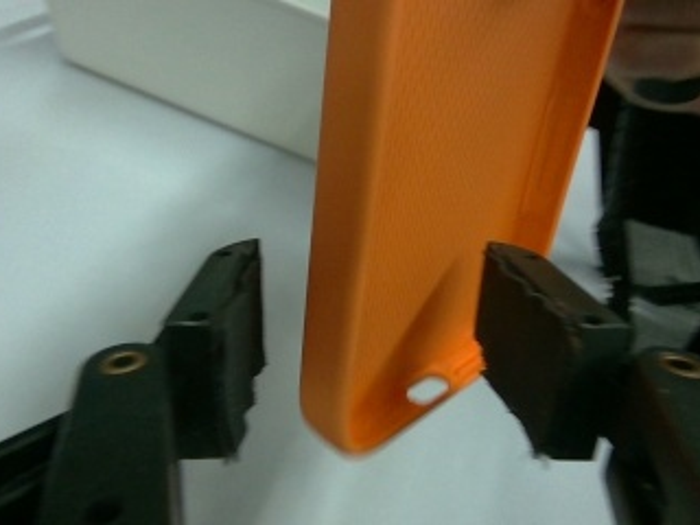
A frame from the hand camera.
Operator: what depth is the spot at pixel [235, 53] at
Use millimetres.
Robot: About 275 millimetres.
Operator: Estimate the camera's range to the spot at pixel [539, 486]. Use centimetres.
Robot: About 20.9 centimetres.
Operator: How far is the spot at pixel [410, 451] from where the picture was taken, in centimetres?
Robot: About 20.4 centimetres.
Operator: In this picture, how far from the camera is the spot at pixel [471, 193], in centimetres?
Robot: About 14.1 centimetres.
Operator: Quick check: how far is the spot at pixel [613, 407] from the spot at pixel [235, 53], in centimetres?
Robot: About 26.8 centimetres.
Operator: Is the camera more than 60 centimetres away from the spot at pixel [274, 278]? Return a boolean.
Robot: False
